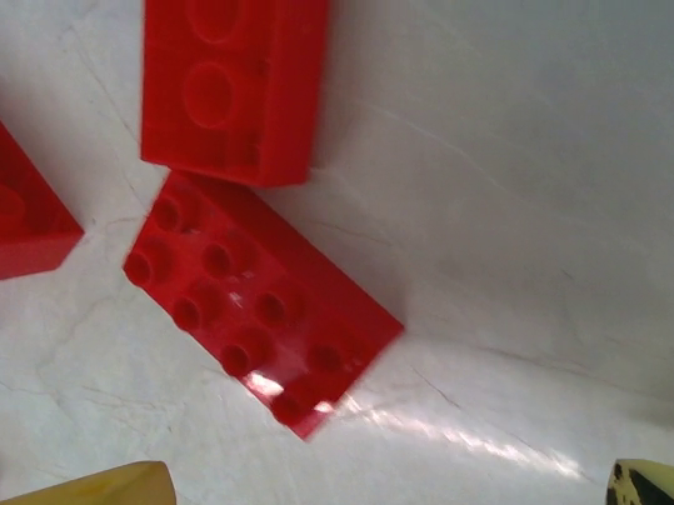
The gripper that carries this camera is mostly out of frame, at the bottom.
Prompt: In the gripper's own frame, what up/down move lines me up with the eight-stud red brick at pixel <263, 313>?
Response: Up by 2.2 centimetres

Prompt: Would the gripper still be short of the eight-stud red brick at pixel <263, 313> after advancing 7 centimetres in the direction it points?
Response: No

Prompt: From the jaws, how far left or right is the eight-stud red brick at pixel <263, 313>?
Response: Left by 2.8 centimetres

